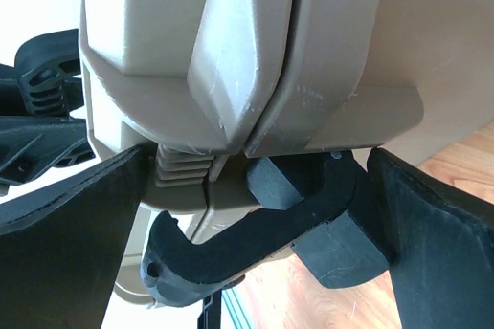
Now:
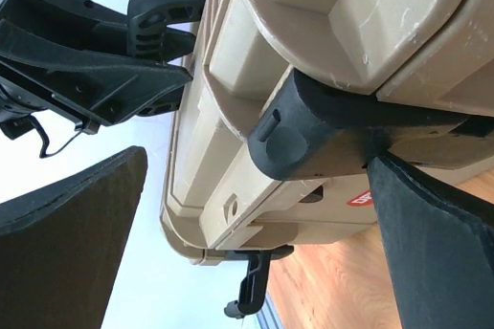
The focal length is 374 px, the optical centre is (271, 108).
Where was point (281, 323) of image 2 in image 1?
[249, 315]
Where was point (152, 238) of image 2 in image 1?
hidden
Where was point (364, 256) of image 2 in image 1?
hidden
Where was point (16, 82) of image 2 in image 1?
out of view
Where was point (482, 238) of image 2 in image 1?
on the gripper
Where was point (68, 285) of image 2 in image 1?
on the gripper
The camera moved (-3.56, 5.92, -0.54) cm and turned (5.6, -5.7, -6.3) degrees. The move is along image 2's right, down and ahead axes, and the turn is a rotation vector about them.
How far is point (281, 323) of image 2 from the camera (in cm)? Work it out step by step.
Match in image 1: (249, 315)
Lens distortion: small
Without the rotation = (249, 315) rotated by (-5.6, 5.7, 6.3) degrees = (260, 363)
Shift in y = 363 - 323 = 40 px
Pixels from centre = 363 - 108 = 255 px
Depth = (focal length · move down - pixels from centre · move ahead) / shift = (374 · 5.92 - 255 · (-0.54)) / 40 = (2214.08 - (-137.7)) / 40 = 2351.78 / 40 = 58.8 cm
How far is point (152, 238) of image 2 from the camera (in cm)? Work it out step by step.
Match in image 1: hidden, so can't triangulate
Depth by eye ≈ 71.8 cm
